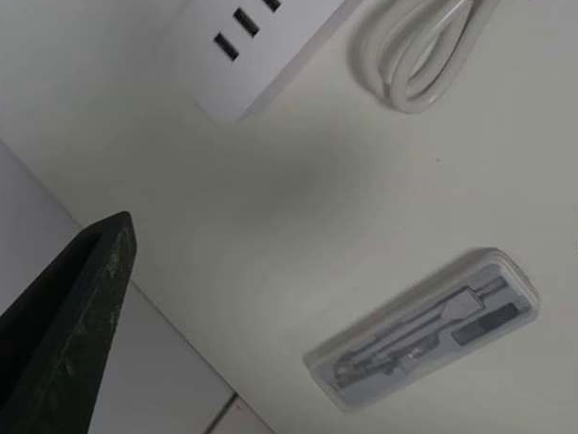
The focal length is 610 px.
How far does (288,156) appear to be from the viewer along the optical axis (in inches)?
12.05

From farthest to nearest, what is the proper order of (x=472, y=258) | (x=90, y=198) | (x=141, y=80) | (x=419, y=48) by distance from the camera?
(x=90, y=198)
(x=141, y=80)
(x=472, y=258)
(x=419, y=48)

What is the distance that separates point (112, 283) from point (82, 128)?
0.866 feet

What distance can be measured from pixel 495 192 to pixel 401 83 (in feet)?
0.211

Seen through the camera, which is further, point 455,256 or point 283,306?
point 283,306

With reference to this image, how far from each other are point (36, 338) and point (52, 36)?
0.285 meters

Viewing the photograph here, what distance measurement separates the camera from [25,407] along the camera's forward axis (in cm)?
7.5

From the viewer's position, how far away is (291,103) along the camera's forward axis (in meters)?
0.295

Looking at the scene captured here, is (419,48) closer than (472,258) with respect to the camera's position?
Yes

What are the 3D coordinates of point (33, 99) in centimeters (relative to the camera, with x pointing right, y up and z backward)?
(-14.6, 6.7, -35.7)

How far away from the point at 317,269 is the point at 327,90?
0.094 m

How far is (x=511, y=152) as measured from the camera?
26.3 centimetres

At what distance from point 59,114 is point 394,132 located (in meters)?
0.194

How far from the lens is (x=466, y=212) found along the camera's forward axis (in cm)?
28.0

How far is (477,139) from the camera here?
26.6 cm

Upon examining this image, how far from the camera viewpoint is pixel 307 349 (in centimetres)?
34.6

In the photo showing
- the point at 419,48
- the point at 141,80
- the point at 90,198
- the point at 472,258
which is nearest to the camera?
the point at 419,48

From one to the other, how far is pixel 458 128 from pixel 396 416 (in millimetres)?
168

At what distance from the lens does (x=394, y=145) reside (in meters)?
0.282

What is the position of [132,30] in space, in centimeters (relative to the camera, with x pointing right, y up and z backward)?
(-7.9, 9.4, -31.5)

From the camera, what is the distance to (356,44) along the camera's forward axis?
0.272 meters

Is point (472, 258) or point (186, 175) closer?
point (472, 258)

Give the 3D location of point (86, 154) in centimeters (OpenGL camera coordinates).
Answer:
(-11.6, 3.6, -35.6)
